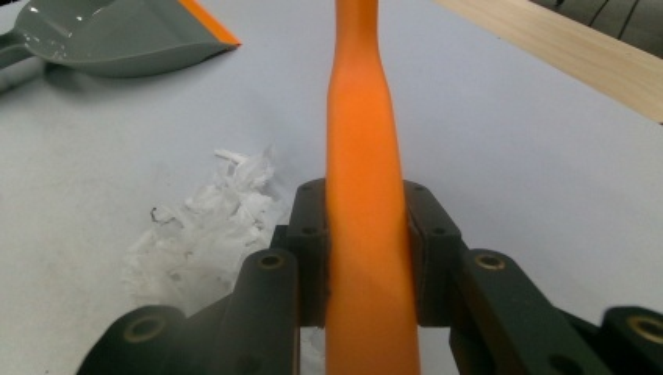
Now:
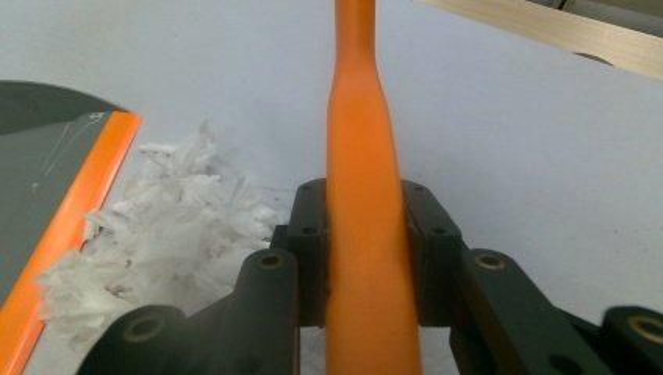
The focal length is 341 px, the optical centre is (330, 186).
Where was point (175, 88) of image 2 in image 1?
[255, 102]
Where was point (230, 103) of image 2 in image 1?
[297, 127]
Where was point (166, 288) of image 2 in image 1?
[210, 285]
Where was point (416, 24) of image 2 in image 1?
[495, 71]
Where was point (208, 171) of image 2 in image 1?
[263, 191]
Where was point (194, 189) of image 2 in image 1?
[248, 205]
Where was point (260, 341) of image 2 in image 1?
on the gripper
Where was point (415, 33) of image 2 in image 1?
[490, 82]
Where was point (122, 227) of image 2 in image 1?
[189, 223]
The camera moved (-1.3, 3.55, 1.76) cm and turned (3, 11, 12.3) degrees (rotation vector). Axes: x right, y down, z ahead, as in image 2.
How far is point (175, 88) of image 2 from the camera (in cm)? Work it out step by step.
Same point in image 1: (255, 102)
Lens distortion: small
Corrected for the turn = (255, 102) rotated by (-3, -11, -12.3) degrees = (168, 142)
Disparity in y = 142 - 88 = 54 px
Pixels from centre = 142 - 186 = -44 px
Depth = (focal length × move down - pixels from centre × move ahead) / disparity = (341 × 3.55 - (-44) × 1.76) / 54 = (1210.55 - (-77.44)) / 54 = 1287.99 / 54 = 23.9 cm
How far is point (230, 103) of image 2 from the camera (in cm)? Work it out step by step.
Same point in image 1: (297, 127)
Lens distortion: small
Corrected for the turn = (297, 127) rotated by (-3, -11, -12.3) degrees = (219, 159)
Disparity in y = 159 - 103 = 56 px
Pixels from centre = 159 - 186 = -27 px
Depth = (focal length × move down - pixels from centre × move ahead) / disparity = (341 × 3.55 - (-27) × 1.76) / 56 = (1210.55 - (-47.52)) / 56 = 1258.07 / 56 = 22.5 cm
